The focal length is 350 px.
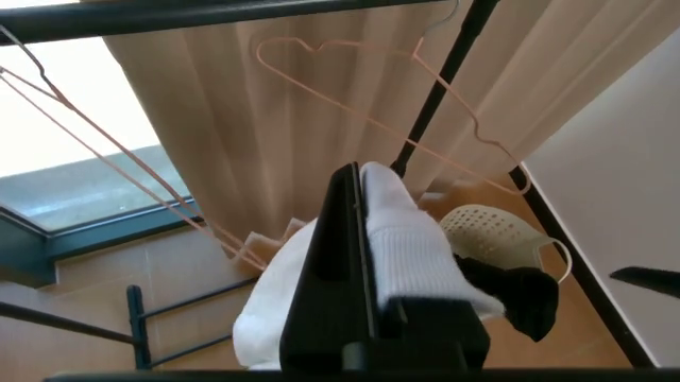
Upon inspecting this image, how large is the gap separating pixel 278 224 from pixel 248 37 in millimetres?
813

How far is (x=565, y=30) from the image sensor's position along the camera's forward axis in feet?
2.644

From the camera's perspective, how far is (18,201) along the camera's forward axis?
3.625 feet

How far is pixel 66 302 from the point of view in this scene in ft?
4.123

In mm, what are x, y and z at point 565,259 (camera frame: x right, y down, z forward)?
(1043, 307, 1568)

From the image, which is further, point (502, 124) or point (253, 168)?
point (502, 124)

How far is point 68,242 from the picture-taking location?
1.293m

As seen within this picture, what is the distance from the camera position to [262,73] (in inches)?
25.86

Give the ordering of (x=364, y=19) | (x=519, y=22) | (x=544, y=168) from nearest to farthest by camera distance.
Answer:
(x=364, y=19), (x=519, y=22), (x=544, y=168)

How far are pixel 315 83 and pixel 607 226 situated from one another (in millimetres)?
1329

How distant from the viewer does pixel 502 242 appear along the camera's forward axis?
136.1 centimetres

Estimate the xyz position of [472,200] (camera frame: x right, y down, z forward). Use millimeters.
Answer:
(652, 38, 1665)

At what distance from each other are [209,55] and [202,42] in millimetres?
28

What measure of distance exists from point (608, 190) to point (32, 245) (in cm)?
210.2

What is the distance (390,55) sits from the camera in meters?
0.719

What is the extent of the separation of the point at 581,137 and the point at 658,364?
0.911m

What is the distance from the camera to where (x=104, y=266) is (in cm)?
132.6

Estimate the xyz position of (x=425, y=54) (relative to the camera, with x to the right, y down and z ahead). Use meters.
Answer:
(0.194, -0.297, 0.751)

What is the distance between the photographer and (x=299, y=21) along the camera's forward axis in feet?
1.929

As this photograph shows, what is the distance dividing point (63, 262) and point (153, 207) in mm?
378

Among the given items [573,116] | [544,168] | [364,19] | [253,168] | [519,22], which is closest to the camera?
[364,19]

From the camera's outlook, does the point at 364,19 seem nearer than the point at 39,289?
Yes

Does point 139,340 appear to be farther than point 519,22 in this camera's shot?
Yes
